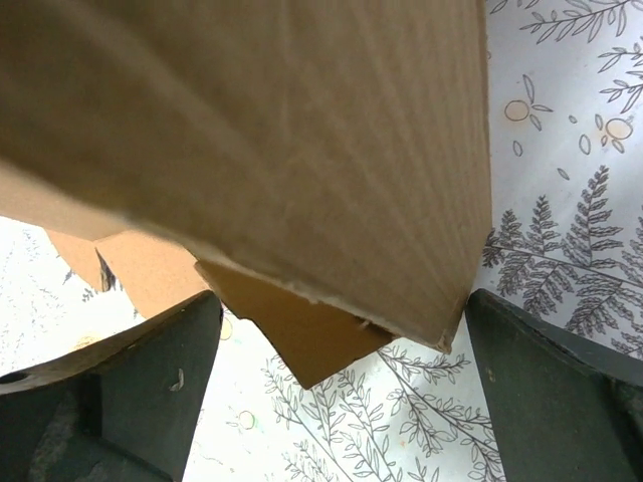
does pixel (x=443, y=426) exceed 30 cm in distance from the camera
Answer yes or no.
no
Depth to pixel (x=208, y=336), please. In cm, please. Number only.
13.7
Depth check: which is nearer the camera, pixel (x=601, y=389) or pixel (x=554, y=62)?
pixel (x=601, y=389)
